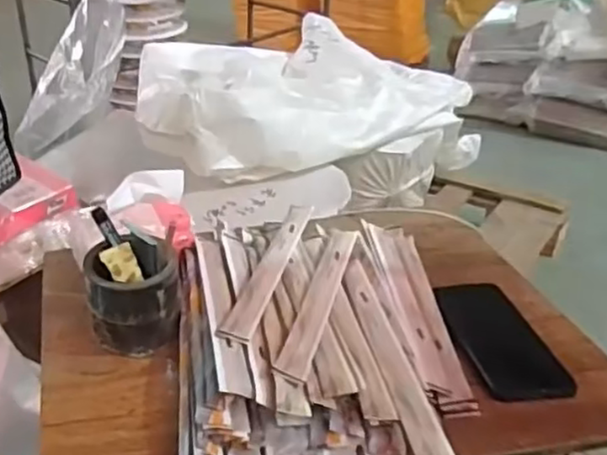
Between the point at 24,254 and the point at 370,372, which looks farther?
the point at 24,254

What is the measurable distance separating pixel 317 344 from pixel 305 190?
0.972 meters

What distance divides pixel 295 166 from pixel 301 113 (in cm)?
13.2

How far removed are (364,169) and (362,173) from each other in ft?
0.041

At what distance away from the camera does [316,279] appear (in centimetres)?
72.1

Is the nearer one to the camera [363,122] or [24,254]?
[24,254]

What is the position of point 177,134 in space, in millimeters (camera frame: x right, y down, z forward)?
(-292, -214, 1506)

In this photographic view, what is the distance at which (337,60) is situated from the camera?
6.283ft

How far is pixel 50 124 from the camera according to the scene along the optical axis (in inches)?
71.13

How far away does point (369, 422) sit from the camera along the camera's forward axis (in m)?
0.591

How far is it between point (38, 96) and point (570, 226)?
1.589 meters

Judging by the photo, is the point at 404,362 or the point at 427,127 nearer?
the point at 404,362

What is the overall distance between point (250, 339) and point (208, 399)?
7.9 centimetres

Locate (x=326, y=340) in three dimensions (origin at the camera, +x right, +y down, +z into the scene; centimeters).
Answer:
(1.8, 10.7, 65.0)

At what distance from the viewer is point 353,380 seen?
60.6 cm

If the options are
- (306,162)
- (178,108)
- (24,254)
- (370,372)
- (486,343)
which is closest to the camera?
(370,372)

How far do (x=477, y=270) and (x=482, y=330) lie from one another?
129 millimetres

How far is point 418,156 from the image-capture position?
1.924m

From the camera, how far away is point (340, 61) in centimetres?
190.4

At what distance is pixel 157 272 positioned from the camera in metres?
0.652

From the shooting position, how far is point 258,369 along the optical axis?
600 mm

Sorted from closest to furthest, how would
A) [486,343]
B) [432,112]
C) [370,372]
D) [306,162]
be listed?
[370,372] < [486,343] < [306,162] < [432,112]

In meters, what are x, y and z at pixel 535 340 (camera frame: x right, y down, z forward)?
(0.221, 0.112, 0.730)
